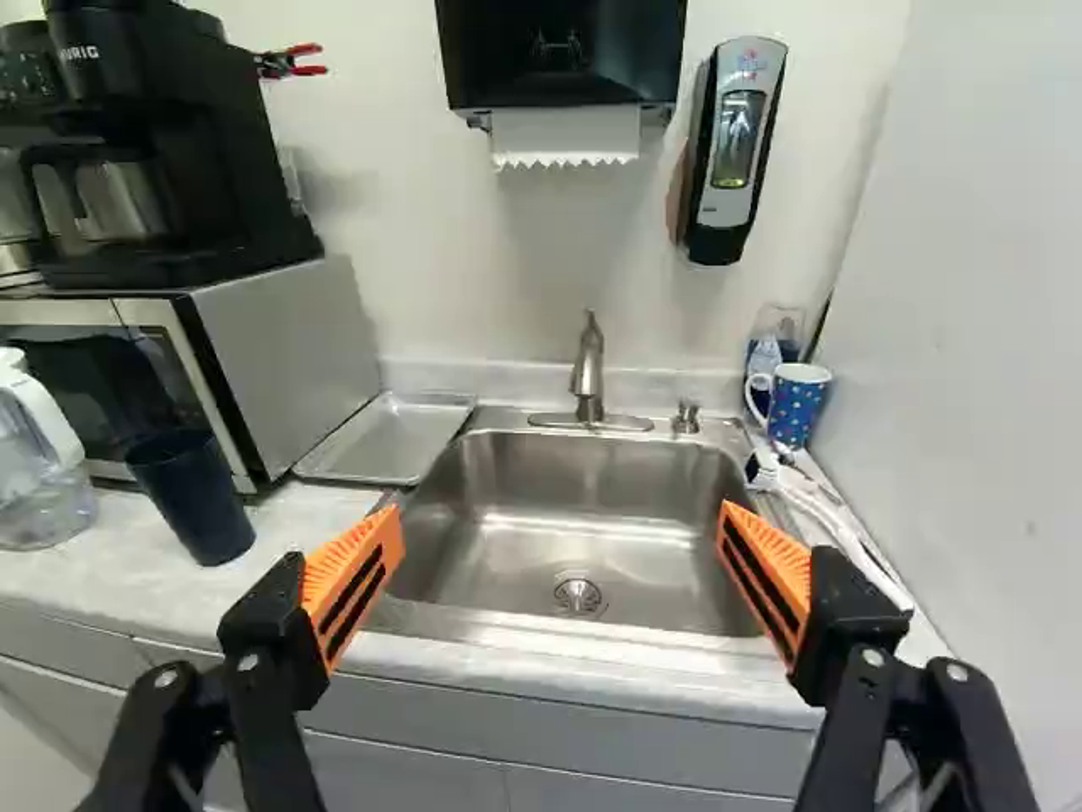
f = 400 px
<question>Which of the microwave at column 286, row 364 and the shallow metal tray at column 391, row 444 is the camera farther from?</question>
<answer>The shallow metal tray.</answer>
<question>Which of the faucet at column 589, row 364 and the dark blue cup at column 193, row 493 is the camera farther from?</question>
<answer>The faucet.</answer>
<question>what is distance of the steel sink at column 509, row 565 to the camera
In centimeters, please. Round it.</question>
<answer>About 78 cm.</answer>
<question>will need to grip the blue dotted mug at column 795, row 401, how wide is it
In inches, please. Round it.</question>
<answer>About 5 in.</answer>
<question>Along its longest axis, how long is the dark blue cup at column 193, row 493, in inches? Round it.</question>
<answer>About 7 in.</answer>
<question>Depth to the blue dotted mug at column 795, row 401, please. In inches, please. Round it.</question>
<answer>About 27 in.</answer>
